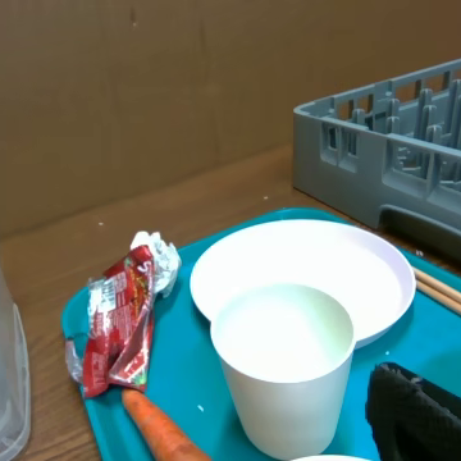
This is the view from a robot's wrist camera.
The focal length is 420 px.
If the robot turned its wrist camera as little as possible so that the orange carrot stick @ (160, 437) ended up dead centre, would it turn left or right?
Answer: left
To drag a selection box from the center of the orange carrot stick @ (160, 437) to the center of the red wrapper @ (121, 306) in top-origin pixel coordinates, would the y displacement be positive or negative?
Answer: negative
